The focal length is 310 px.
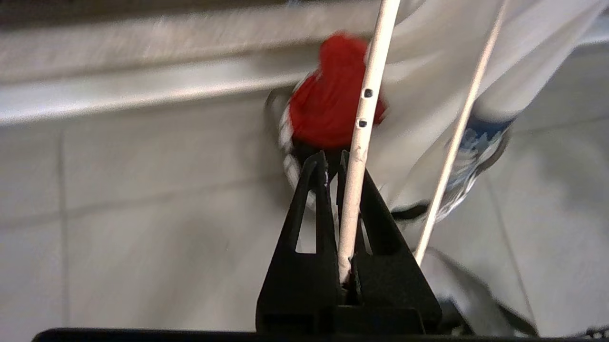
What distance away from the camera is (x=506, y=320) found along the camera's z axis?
594 mm

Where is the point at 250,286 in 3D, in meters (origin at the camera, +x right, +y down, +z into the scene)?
(-0.140, 0.285, 0.790)

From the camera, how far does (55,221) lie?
30.88 inches

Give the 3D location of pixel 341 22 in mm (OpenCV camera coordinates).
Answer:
(83, -349, 707)

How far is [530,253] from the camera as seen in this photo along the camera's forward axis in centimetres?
86.7

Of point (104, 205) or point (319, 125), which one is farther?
point (104, 205)

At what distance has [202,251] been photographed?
0.80 meters

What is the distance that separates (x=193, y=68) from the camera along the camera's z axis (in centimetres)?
72.3

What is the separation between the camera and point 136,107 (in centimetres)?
83.1

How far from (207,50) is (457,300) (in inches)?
28.50

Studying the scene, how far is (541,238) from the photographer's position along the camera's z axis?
2.891 ft

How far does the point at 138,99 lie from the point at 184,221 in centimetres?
33.8

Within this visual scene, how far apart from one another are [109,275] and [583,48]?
1560mm

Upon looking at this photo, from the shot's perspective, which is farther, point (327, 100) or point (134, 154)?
point (134, 154)

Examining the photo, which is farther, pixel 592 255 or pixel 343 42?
pixel 592 255

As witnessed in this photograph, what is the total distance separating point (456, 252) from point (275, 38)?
725mm

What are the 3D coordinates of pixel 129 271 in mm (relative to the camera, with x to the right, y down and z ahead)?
(-439, 244, 772)

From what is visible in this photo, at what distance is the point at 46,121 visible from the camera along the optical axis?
31.86 inches

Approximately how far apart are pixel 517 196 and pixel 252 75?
83.3 cm

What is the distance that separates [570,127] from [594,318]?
56.4cm

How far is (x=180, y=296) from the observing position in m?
0.77
